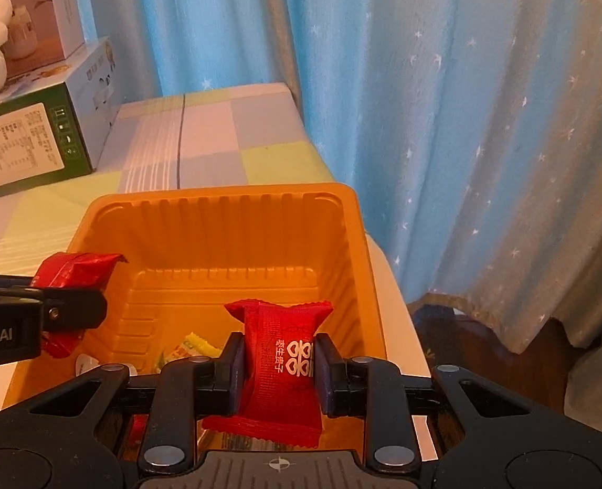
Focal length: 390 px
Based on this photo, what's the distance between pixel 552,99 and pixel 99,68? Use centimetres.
It's about 82.0 centimetres.

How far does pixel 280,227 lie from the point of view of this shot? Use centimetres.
Maybe 30.8 centimetres.

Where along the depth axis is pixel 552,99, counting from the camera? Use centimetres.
63.7 centimetres, roughly.

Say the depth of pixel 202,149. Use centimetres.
It's about 46.8 centimetres away.

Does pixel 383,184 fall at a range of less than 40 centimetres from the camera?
Nope

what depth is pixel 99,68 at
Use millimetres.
I'd estimate 479 millimetres.

